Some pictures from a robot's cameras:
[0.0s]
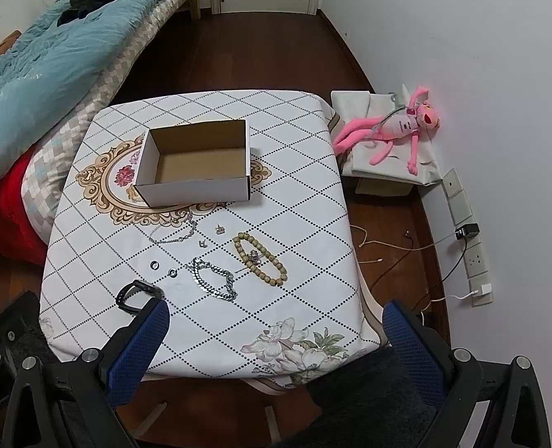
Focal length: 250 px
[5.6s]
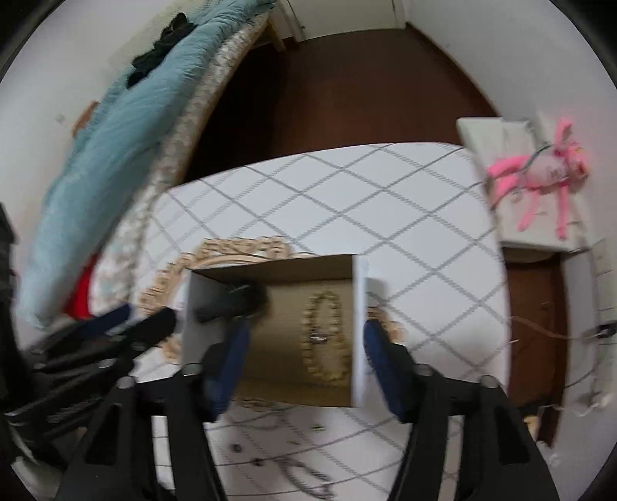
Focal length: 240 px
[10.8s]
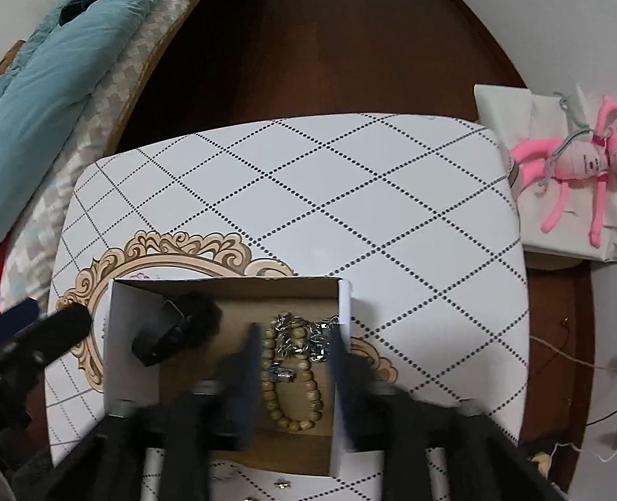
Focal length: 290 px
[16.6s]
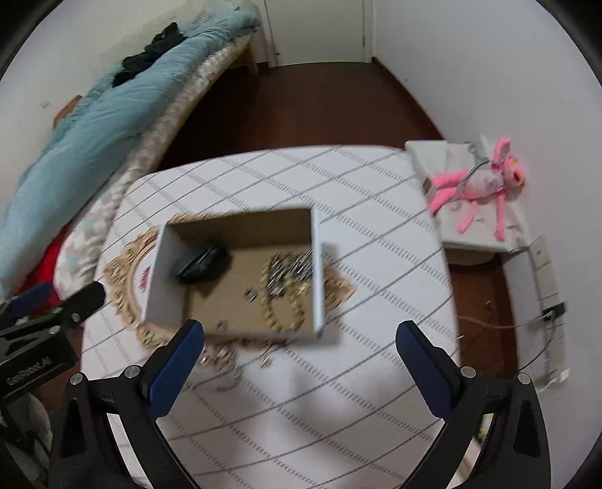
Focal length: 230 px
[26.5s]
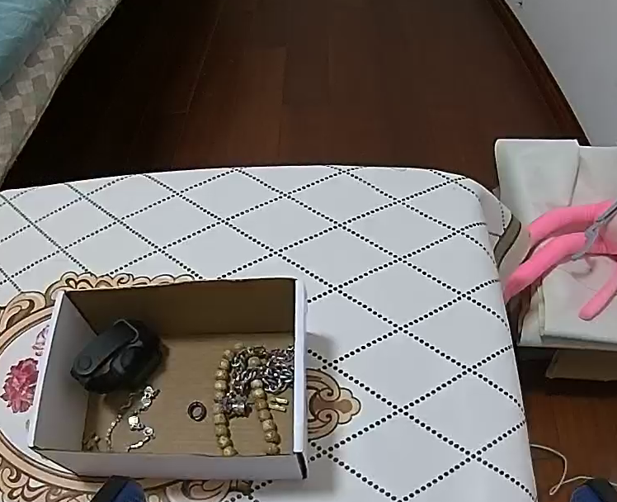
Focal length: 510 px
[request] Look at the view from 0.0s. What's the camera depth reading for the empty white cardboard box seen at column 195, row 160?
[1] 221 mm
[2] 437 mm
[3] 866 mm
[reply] 2
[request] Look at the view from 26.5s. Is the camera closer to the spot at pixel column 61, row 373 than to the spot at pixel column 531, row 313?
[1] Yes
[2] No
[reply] 1
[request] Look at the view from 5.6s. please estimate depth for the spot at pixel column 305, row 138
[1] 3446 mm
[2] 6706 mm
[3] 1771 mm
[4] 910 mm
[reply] 4
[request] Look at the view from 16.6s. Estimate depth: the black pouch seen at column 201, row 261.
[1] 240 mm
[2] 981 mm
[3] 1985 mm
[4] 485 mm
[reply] 1
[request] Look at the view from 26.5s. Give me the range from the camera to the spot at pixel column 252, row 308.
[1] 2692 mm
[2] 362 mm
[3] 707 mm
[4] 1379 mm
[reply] 2
